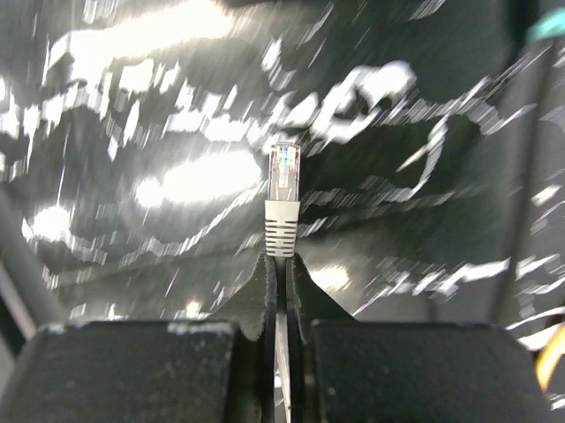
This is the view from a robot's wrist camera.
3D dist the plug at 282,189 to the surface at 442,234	89 millimeters
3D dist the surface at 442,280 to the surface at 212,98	143 millimeters
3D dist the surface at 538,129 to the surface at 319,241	111 millimeters
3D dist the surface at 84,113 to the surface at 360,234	143 millimeters
